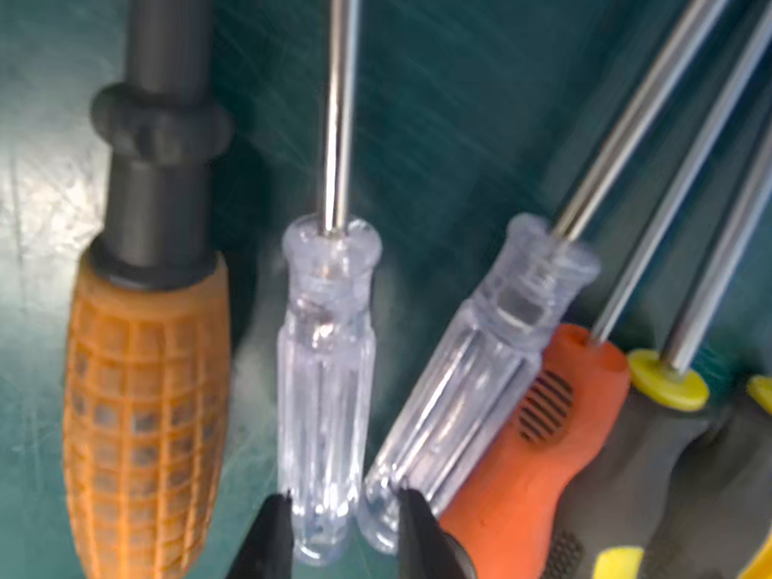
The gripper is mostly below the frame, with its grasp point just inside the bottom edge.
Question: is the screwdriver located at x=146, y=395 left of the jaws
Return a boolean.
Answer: True

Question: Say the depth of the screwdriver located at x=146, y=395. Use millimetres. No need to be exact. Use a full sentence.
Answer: The distance from the camera to the screwdriver located at x=146, y=395 is 70 mm.

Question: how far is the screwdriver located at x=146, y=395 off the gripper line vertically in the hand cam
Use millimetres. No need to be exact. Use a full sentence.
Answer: The vertical component of the screwdriver located at x=146, y=395's offset from the gripper axis, in the wrist image, is 41 mm up.

